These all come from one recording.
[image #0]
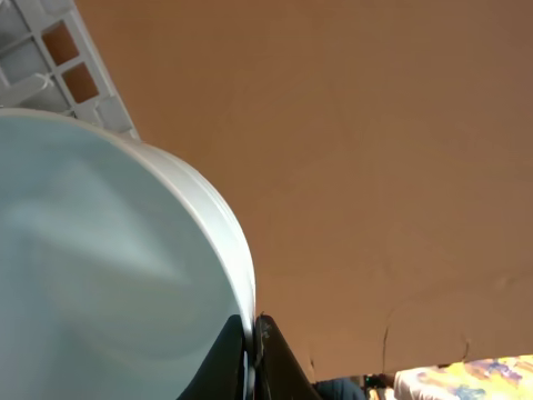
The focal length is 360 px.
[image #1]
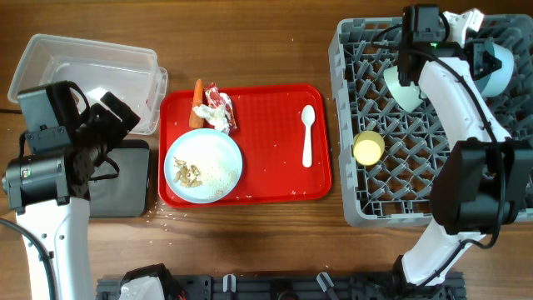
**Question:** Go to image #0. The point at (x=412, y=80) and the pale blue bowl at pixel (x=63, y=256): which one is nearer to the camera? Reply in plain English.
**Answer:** the pale blue bowl at pixel (x=63, y=256)

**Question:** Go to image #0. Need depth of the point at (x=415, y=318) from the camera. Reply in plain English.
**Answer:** 512 mm.

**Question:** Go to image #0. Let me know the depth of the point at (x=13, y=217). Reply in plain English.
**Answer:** It's about 118 mm away.

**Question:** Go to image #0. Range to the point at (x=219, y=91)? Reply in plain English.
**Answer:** Its depth is about 392 mm.

